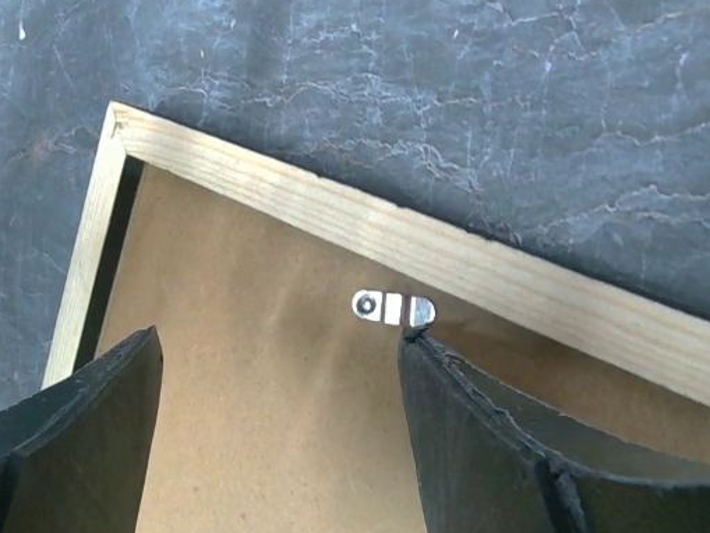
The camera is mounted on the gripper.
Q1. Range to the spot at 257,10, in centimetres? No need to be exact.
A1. Approx. 19 centimetres.

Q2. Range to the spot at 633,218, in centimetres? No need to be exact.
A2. Approx. 14 centimetres.

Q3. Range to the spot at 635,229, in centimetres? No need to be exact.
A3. Approx. 14 centimetres.

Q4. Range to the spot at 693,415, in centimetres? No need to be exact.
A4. Approx. 13 centimetres.

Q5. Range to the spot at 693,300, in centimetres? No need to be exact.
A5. Approx. 14 centimetres.

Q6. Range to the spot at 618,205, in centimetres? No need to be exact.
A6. Approx. 14 centimetres.

